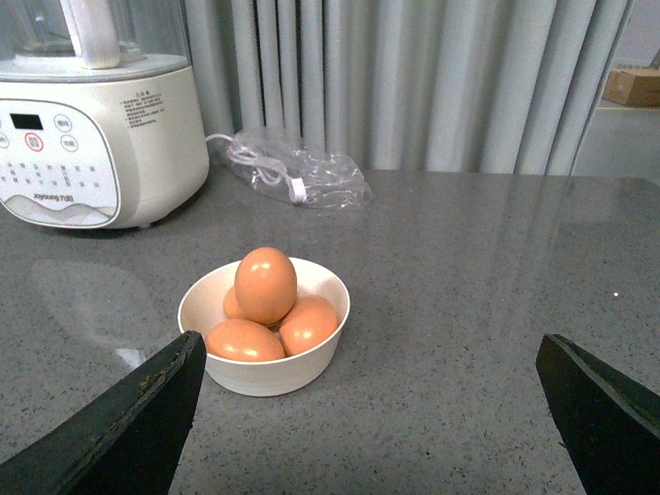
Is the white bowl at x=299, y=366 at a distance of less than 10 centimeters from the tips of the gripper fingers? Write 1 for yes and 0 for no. 0
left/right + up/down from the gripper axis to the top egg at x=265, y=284 Move the gripper 51 millimeters left and 83 millimeters down.
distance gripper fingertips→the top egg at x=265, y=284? Estimated at 176 millimeters.
